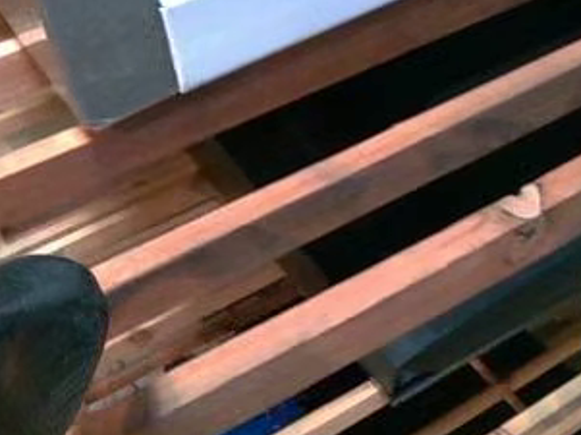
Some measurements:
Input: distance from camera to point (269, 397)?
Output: Roughly 13.5 centimeters.
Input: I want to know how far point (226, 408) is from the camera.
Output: Somewhere near 12.9 centimeters.
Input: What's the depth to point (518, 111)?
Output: Depth: 18.5 centimeters.
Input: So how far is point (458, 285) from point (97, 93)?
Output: roughly 7.9 centimeters
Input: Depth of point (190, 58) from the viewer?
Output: Roughly 15.9 centimeters from the viewpoint.
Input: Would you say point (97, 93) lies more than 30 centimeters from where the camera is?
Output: No.
